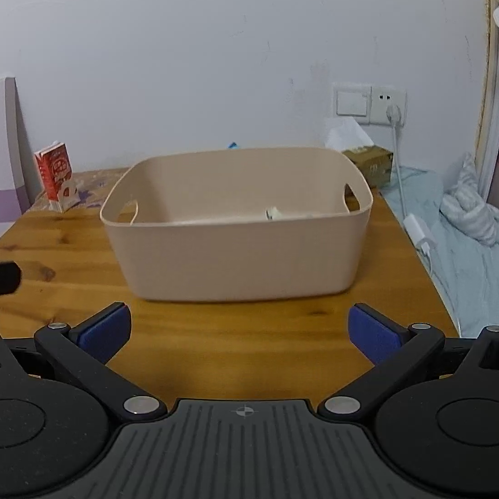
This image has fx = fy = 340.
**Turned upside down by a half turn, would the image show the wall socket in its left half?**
Yes

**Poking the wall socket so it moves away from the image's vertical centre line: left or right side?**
Left

